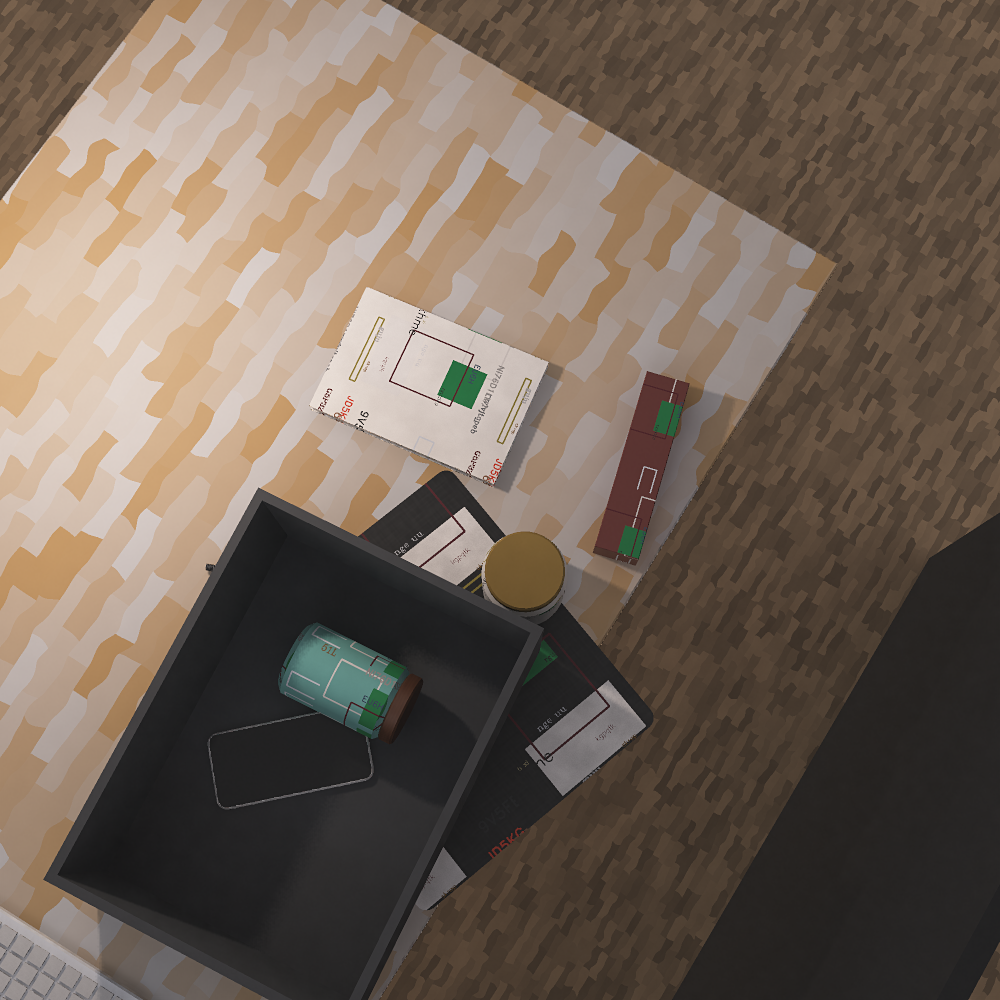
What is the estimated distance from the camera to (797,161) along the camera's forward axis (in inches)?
97.57

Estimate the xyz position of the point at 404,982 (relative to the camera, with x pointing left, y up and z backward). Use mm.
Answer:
(143, -721, -2185)

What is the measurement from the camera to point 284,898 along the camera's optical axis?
4.783 ft

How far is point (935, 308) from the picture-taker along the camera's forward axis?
241.9 cm

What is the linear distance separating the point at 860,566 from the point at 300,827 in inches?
46.10

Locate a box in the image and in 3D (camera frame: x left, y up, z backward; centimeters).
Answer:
(641, 468), at (-14.7, 3.3, -152.0)

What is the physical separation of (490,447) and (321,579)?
0.225 m

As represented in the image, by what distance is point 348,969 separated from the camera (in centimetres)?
144.3

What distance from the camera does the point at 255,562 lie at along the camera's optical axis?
4.797ft

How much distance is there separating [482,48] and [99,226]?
43.45 inches

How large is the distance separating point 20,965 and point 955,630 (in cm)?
114.2

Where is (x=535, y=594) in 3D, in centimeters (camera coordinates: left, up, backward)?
(-3.5, -9.2, -142.9)

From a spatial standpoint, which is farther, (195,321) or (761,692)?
(761,692)

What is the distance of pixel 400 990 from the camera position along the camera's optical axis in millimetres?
2183

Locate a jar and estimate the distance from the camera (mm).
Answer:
[525,575], 1434 mm

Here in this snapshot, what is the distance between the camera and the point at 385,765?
148.6 cm

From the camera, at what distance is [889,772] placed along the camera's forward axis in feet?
5.576

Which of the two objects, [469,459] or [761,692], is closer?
[469,459]

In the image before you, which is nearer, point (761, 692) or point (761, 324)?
point (761, 324)
